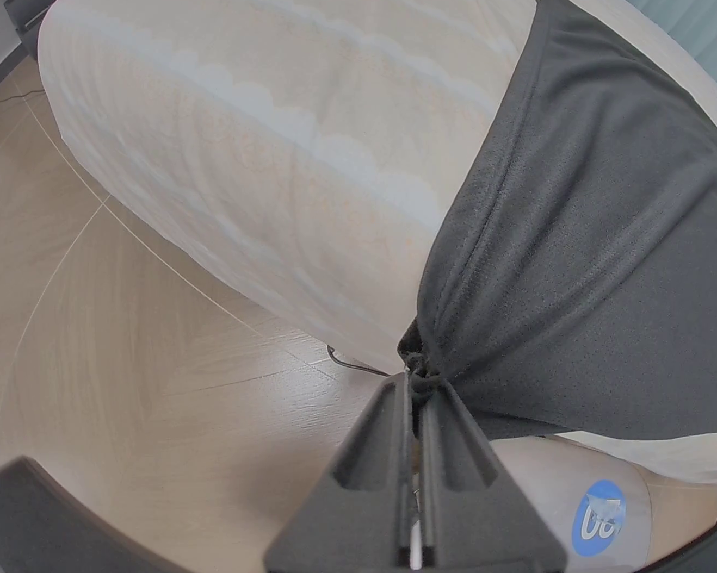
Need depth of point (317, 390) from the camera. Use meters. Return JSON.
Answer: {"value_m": 0.495}
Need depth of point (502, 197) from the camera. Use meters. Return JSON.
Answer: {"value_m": 0.105}
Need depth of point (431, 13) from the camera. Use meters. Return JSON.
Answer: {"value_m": 0.138}
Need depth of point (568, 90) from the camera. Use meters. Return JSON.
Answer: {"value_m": 0.122}
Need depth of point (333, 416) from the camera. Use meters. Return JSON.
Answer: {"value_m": 0.488}
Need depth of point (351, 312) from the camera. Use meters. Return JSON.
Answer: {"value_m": 0.154}
